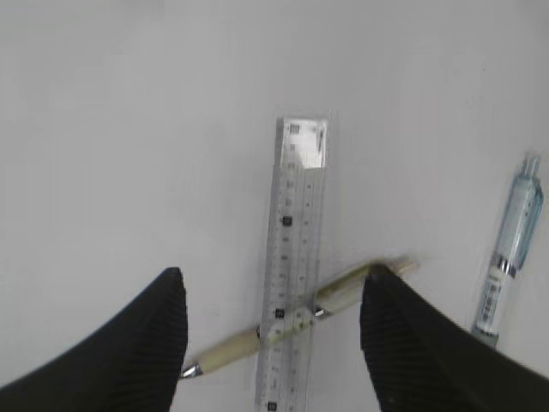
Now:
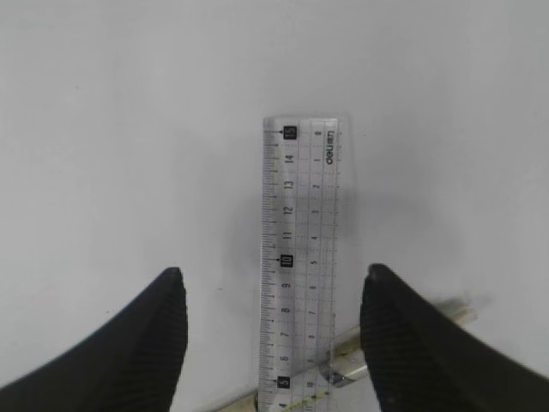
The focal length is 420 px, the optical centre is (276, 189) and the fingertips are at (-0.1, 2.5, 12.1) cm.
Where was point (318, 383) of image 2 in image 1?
[305, 314]
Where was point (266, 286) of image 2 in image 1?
[271, 240]
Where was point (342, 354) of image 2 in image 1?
[324, 294]
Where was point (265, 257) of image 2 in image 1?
[271, 219]
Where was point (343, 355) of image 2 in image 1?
[324, 296]
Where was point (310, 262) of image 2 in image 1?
[304, 222]
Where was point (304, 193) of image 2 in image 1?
[302, 173]
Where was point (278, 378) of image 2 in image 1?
[276, 310]
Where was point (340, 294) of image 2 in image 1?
[323, 247]
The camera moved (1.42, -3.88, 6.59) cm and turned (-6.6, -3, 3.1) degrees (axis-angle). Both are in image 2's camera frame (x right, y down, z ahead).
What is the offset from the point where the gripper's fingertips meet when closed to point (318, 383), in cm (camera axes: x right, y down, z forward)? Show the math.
Same point in image 1: (305, 314)
Lens distortion: small
Corrected for the turn = (305, 314) rotated by (6.6, 3, -3.1) degrees = (331, 261)
Shift in y = 261 - 383 = -122 px
Pixels from centre = 261 - 189 = 72 px
Depth = (focal length * move down - pixels from centre * move ahead) / shift = (420 * (-3.88) - 72 * 6.59) / (-122) = (-1629.6 - 474.48) / (-122) = -2104.08 / (-122) = 17.2 cm
Right of the camera = (x - centre x) * depth / focal length = (318 - 276) * 17.2 / 420 = 1.7 cm
Down from the camera = (y - centre y) * depth / focal length = (383 - 189) * 17.2 / 420 = 7.9 cm
From the fingertips = (right, down, depth) - fingertips = (1.7, 7.9, 17.2) - (-0.1, 2.5, 12.1) = (1.8, 5.4, 5.1) cm
Between the fingers? no
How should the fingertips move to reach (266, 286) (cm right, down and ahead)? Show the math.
Same point in image 1: (271, 240)
Lens distortion: small
Corrected for the turn = (271, 240) rotated by (6.6, 3, -3.1) degrees = (294, 191)
Shift in y = 191 - 286 = -95 px
Pixels from centre = 191 - 189 = 2 px
Depth = (focal length * move down - pixels from centre * move ahead) / shift = (420 * (-3.88) - 2 * 6.59) / (-95) = (-1629.6 - 13.18) / (-95) = -1642.78 / (-95) = 17.3 cm
Right of the camera = (x - centre x) * depth / focal length = (266 - 276) * 17.3 / 420 = -0.4 cm
Down from the camera = (y - centre y) * depth / focal length = (286 - 189) * 17.3 / 420 = 4.0 cm
From the fingertips = (right, down, depth) - fingertips = (-0.4, 4.0, 17.3) - (-0.1, 2.5, 12.1) = (-0.3, 1.5, 5.2) cm
Between the fingers? no
